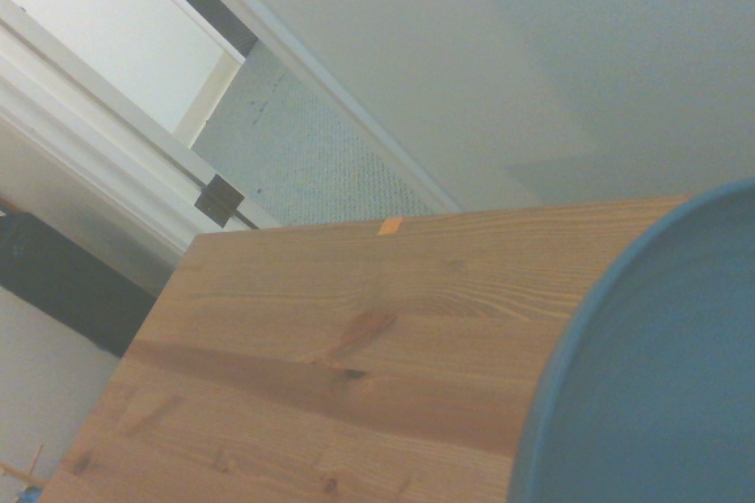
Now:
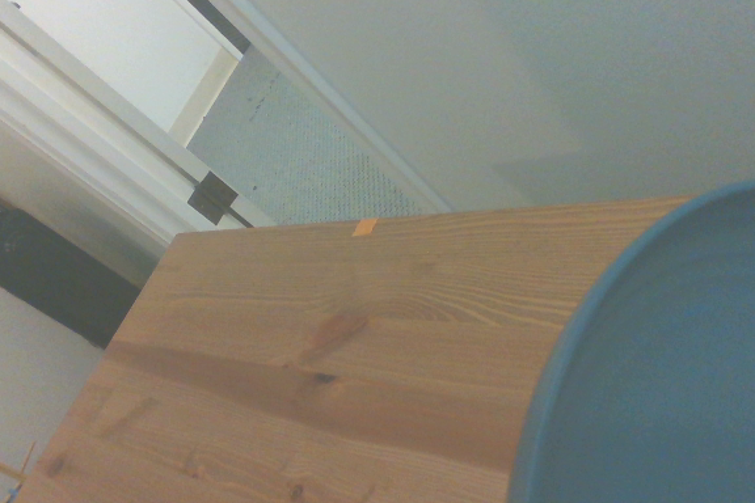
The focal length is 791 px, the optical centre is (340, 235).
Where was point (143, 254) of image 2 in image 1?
[150, 257]
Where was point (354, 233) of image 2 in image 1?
[379, 232]
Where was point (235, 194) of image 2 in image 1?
[241, 197]
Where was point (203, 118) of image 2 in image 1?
[206, 121]
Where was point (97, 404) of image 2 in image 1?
[121, 402]
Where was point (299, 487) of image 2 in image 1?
[333, 481]
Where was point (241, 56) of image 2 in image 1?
[244, 60]
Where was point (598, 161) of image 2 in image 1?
[611, 162]
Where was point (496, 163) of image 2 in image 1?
[508, 163]
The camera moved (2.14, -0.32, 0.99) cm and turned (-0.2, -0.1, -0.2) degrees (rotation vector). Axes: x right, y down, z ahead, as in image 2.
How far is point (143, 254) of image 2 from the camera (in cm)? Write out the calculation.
In image 1: (150, 257)
Lens distortion: small
With the camera's turn undone = (150, 257) rotated by (0.2, 0.1, 0.2) degrees = (151, 254)
Shift in x = 151 − 143 = 8 px, too small to triangulate
Estimated depth ≈ 226.4 cm
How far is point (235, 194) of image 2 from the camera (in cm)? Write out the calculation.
In image 1: (241, 197)
Lens distortion: small
With the camera's turn undone = (241, 197) rotated by (0.2, 0.1, 0.2) degrees = (243, 194)
Shift in x = 243 − 235 = 8 px, too small to triangulate
Estimated depth ≈ 211.8 cm
